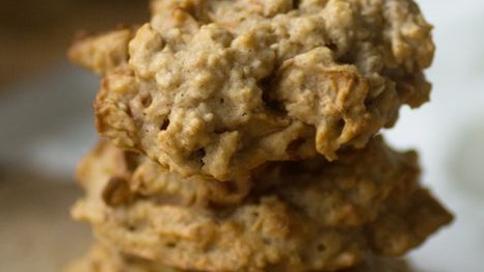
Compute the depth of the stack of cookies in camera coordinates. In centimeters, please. 37.0 cm
